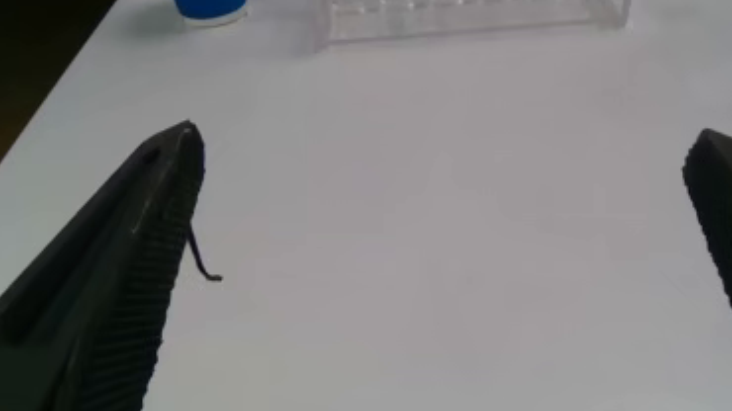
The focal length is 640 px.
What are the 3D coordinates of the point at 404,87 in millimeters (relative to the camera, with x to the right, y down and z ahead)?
(27, -81, 435)

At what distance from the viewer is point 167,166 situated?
103 mm

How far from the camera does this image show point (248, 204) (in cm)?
36.6

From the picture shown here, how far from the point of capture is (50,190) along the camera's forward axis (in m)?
0.394

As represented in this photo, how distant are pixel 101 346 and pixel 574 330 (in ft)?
0.791

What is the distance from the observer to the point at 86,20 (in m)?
2.353

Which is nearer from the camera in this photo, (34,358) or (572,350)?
(34,358)

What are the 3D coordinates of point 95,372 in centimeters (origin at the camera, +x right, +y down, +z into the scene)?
(-3.2, 2.0, 7.8)

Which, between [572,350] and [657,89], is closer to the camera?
[572,350]

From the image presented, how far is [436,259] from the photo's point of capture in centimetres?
32.1

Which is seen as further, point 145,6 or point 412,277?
point 145,6

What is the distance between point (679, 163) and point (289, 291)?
0.226 m

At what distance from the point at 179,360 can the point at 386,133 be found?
18.3cm

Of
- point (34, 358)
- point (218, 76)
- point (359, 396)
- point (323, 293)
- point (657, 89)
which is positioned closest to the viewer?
point (34, 358)

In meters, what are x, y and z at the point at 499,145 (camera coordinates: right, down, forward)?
(0.080, -0.036, 0.379)

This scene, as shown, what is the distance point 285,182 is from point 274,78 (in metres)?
0.119

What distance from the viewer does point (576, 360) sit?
272 millimetres

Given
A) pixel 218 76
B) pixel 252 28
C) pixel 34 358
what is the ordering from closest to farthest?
pixel 34 358
pixel 218 76
pixel 252 28

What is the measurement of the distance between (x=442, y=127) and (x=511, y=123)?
0.043 metres

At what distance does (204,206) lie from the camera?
0.368 metres

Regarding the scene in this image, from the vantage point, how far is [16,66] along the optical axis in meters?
2.168

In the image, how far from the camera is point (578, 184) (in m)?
0.348

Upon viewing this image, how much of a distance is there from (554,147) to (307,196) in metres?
0.147
